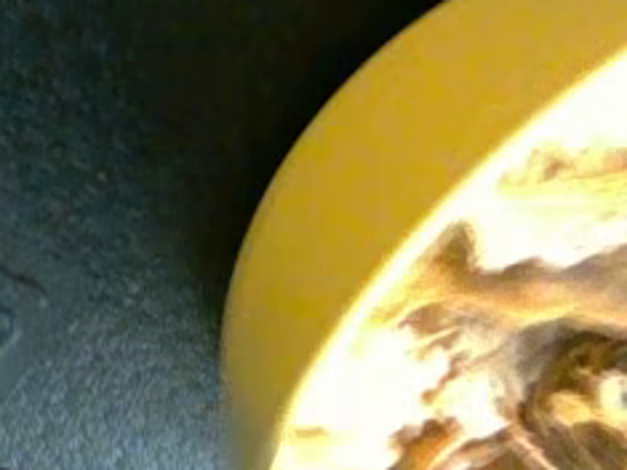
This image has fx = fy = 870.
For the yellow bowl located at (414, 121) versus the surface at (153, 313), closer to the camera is the yellow bowl located at (414, 121).
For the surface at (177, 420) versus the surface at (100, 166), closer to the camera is the surface at (100, 166).
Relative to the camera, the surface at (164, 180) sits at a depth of 4.3 in.
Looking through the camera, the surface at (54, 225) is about 4.3 in away.
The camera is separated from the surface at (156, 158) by 4.3 in.
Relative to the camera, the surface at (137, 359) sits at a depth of 4.8 in.
